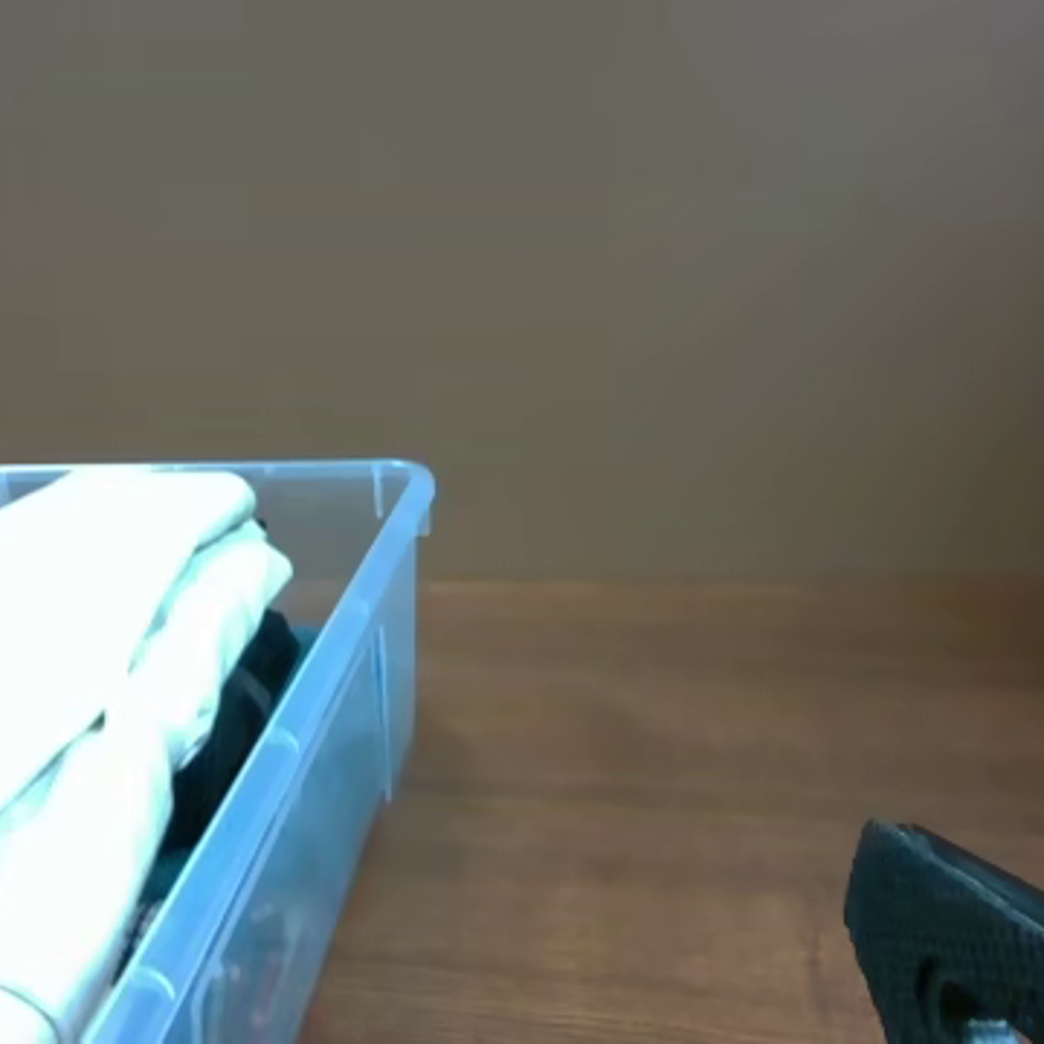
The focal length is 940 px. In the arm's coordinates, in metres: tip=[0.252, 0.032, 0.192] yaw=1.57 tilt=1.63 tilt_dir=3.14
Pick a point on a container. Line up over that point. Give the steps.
Container: at (187, 999)
Going straight down, the gripper lands: below the picture
Error right in the picture ~ -0.052 m
Error up in the picture ~ 0.061 m
Picture right, in the arm's axes = (cos(yaw), sin(yaw)) = (cos(1.57), sin(1.57)) = (0.001, 1.000)
Picture up, in the arm's axes = (-sin(yaw), cos(yaw)) = (-1.000, 0.001)
Move = error right * picture right + error up * picture up = -0.052 * (0.001, 1.000) + 0.061 * (-1.000, 0.001) = (-0.061, -0.052) m
New position = tip + move = (0.252, 0.032) + (-0.061, -0.052) = (0.191, -0.020) m
Length of the move = sqrt((-0.061)**2 + (-0.052)**2) = 0.080 m
Lined up before moving (within 0.02 m)? 0.080 >= 0.02, so no
